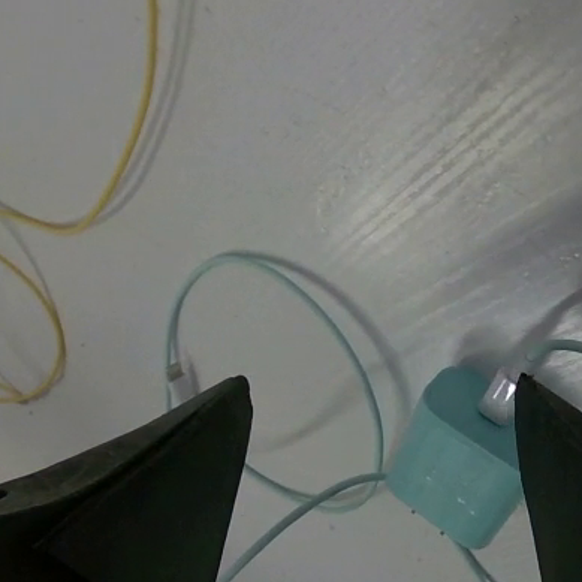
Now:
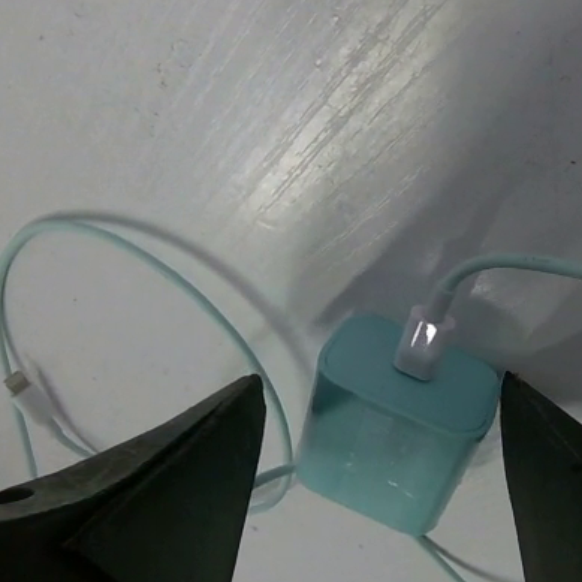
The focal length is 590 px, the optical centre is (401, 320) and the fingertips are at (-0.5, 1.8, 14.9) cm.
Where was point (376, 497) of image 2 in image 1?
[445, 510]
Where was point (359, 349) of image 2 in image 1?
[453, 392]
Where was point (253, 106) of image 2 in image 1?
[407, 205]
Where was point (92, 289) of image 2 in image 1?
[252, 310]
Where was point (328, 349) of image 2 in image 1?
[430, 388]
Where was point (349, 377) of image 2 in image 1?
[441, 412]
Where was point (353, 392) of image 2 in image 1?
[443, 424]
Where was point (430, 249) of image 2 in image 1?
[518, 326]
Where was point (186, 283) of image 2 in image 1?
[327, 318]
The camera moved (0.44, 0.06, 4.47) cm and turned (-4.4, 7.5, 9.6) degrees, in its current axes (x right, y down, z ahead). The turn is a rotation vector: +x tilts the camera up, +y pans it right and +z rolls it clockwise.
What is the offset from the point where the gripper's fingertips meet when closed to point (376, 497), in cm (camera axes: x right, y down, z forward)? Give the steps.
Same point in image 1: (445, 510)
Lens distortion: small
Corrected for the turn = (445, 510) rotated by (4.4, -7.5, -9.6) degrees = (394, 457)
Shift in y = 457 - 497 = -40 px
Pixels from centre = 457 - 320 = 137 px
Depth = (focal length · move down - pixels from centre · move ahead) / shift = (590 · 0.06 - 137 · 4.47) / (-40) = (35.4 - 612.39) / (-40) = -576.99 / (-40) = 14.4 cm
Right of the camera = (x - centre x) · depth / focal length = (376 - 401) · 14.4 / 590 = -0.6 cm
Down from the camera = (y - centre y) · depth / focal length = (497 - 320) · 14.4 / 590 = 4.3 cm
Offset = (right, down, depth) - fingertips = (-0.6, 4.3, 14.4) - (-0.5, 1.8, 14.9) = (-0.1, 2.5, -0.5) cm
If I closed now, would that point be between the fingertips? maybe
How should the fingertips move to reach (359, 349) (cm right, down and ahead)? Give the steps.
Same point in image 1: (453, 392)
Lens distortion: small
Corrected for the turn = (453, 392) rotated by (4.4, -7.5, -9.6) degrees = (383, 343)
Shift in x = 383 - 359 = 24 px
Pixels from centre = 383 - 401 = -18 px
Depth = (focal length · move right - pixels from centre · move ahead) / shift = (590 · 0.44 - (-18) · 4.47) / 24 = (259.6 - (-80.46)) / 24 = 340.06 / 24 = 14.2 cm
Right of the camera = (x - centre x) · depth / focal length = (359 - 401) · 14.2 / 590 = -1.0 cm
Down from the camera = (y - centre y) · depth / focal length = (349 - 320) · 14.2 / 590 = 0.7 cm
Offset = (right, down, depth) - fingertips = (-1.0, 0.7, 14.2) - (-0.5, 1.8, 14.9) = (-0.5, -1.1, -0.7) cm
If I closed now, would that point be between the fingertips? maybe
